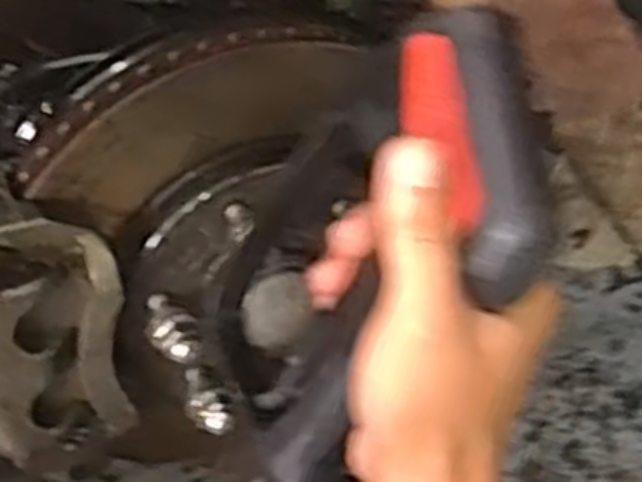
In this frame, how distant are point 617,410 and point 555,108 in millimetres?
520

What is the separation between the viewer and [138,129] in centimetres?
58.2

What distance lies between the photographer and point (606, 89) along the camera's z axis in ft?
5.066

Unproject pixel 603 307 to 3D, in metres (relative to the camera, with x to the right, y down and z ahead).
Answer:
(0.325, 0.076, 1.220)

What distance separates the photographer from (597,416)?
1.102 m

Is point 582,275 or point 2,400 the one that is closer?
point 2,400

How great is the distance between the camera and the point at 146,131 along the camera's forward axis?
1.918ft

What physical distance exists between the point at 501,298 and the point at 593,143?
1139 mm

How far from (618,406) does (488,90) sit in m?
0.824

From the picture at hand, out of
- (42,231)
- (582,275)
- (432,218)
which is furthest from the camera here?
(582,275)

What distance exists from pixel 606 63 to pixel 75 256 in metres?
1.186

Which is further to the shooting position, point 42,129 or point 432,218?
point 42,129

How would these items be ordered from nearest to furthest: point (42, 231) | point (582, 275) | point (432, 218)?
point (432, 218)
point (42, 231)
point (582, 275)

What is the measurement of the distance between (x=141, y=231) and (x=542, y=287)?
11.44 inches

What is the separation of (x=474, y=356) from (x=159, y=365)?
325 mm

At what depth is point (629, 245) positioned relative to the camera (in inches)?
51.08

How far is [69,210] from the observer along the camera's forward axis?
58.8 cm

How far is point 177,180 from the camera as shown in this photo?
612 mm

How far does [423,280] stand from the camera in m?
0.361

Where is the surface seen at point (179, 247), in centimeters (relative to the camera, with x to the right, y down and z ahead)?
(-7.9, 0.3, 61.3)

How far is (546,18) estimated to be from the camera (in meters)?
1.715

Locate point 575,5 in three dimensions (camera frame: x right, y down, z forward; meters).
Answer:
(0.407, -0.377, 1.691)

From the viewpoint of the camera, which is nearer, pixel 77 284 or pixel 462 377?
pixel 462 377
